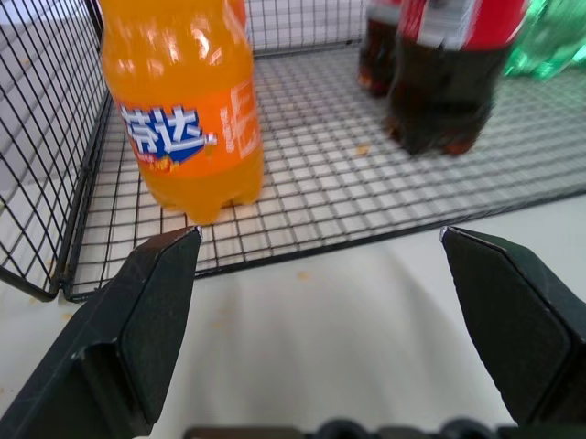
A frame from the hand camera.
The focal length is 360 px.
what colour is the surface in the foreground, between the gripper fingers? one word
White
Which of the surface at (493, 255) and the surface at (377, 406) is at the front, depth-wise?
The surface at (493, 255)
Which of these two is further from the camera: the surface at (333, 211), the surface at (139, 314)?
The surface at (333, 211)
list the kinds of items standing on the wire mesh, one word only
Bottles
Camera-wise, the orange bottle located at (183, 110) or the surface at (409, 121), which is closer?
The orange bottle located at (183, 110)
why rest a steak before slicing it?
So it keeps its juices
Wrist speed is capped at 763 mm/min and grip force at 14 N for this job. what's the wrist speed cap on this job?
763 mm/min
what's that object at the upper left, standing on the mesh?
A bottle of orange soda
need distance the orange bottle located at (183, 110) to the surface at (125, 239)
8 cm
